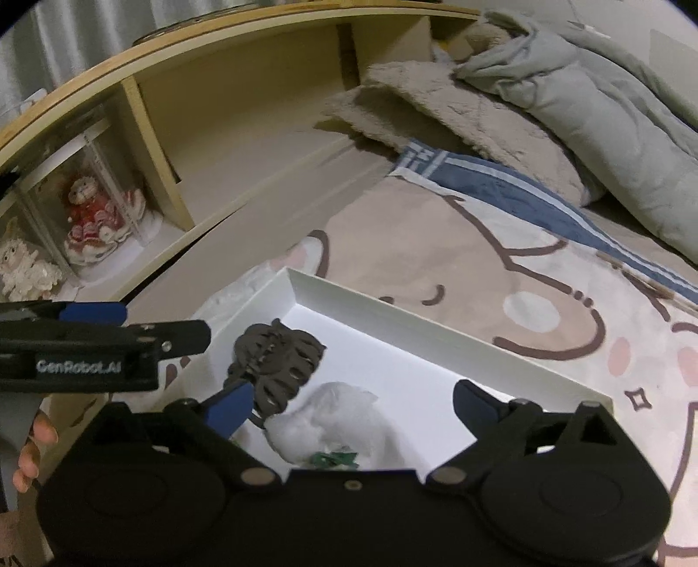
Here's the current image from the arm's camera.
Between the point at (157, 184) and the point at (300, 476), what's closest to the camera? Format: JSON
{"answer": "point at (300, 476)"}
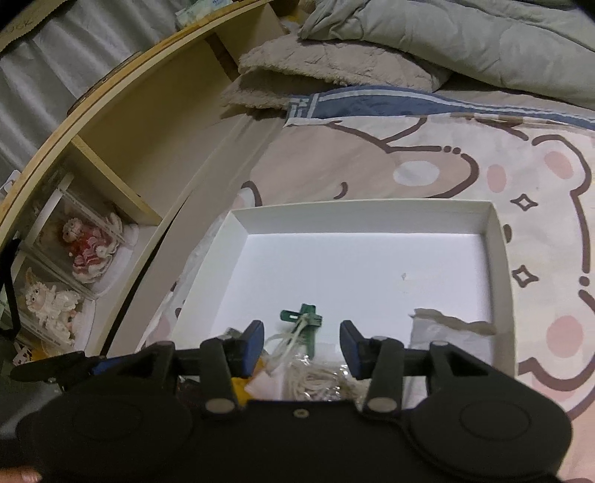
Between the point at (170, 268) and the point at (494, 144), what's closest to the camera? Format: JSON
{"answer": "point at (494, 144)"}
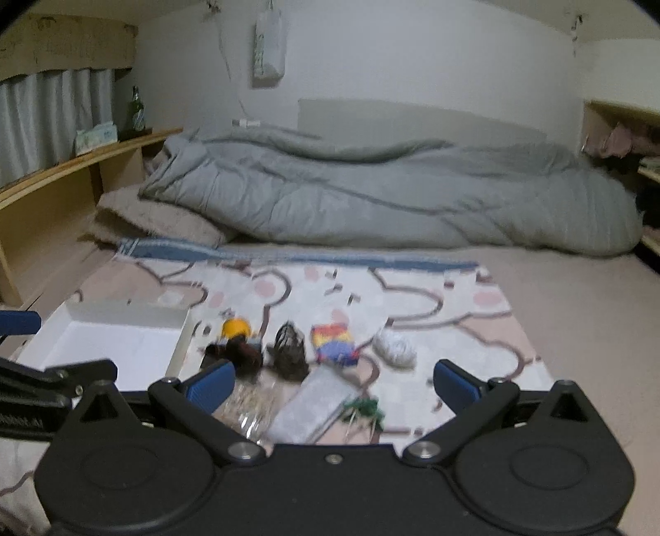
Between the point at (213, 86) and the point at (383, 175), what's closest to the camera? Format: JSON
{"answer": "point at (383, 175)"}
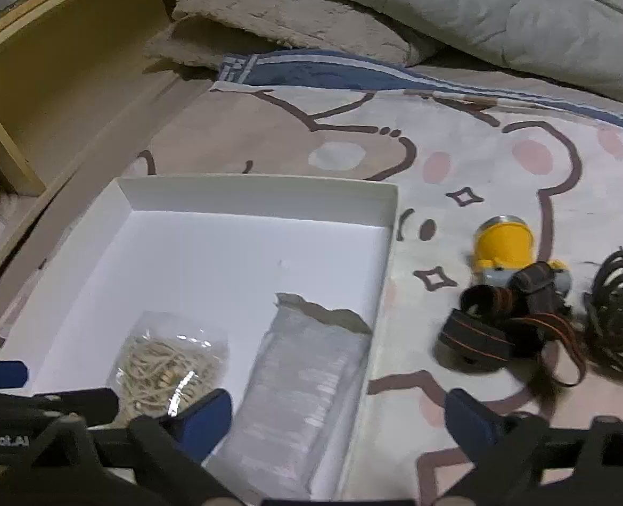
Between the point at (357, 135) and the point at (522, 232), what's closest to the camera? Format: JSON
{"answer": "point at (522, 232)"}
